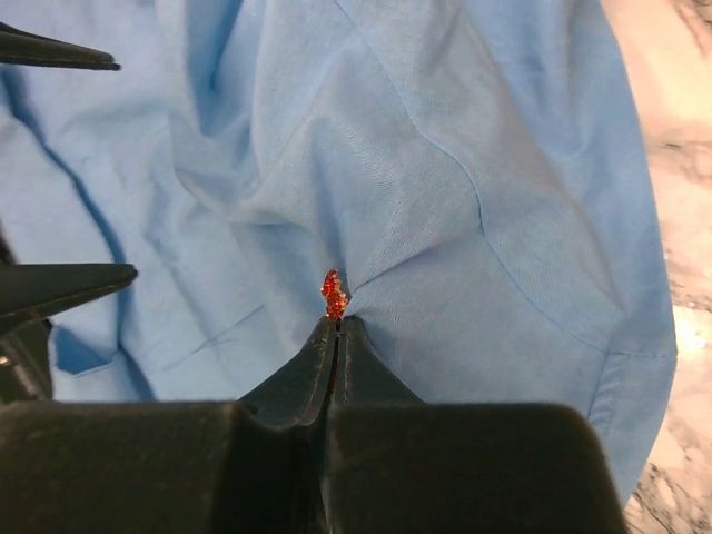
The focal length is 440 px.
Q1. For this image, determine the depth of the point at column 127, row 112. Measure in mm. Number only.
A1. 322

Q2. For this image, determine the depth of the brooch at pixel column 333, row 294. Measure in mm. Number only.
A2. 157

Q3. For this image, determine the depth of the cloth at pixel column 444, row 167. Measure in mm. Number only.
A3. 146

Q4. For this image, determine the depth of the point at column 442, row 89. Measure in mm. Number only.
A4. 155

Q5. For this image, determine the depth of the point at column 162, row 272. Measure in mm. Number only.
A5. 334

